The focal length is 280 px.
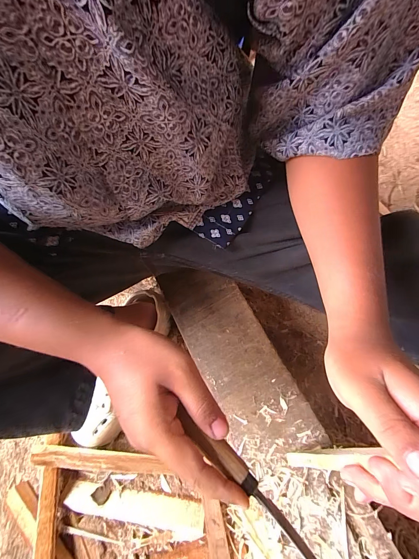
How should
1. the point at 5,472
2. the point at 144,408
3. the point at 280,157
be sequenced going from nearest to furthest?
the point at 144,408
the point at 280,157
the point at 5,472

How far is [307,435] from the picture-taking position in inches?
14.22

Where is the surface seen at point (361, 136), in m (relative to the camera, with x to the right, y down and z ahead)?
(0.142, -0.133, 0.260)

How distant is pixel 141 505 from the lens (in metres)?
0.443

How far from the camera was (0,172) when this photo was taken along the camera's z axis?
7.18 inches

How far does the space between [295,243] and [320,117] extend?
0.135m

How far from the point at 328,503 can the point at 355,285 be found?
0.905 feet

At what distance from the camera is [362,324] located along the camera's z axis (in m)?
0.227

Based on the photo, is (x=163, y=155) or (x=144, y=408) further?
(x=163, y=155)

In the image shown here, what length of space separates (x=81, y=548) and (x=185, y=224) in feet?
1.683

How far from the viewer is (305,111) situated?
0.261 metres

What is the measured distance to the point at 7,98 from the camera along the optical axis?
0.533 feet

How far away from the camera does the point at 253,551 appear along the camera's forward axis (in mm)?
400

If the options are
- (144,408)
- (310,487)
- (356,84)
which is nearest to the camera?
(144,408)

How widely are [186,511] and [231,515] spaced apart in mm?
69

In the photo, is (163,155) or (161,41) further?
(163,155)

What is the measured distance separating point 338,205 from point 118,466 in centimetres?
49.9

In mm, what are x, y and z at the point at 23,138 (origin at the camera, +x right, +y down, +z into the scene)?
(-116, -88, 175)

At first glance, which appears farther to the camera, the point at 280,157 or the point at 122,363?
the point at 280,157

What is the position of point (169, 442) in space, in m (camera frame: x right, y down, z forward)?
(-0.029, 0.117, 0.200)

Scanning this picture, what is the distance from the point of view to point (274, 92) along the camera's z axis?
246 millimetres

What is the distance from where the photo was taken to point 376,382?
186 mm

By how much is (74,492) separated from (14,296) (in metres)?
0.420
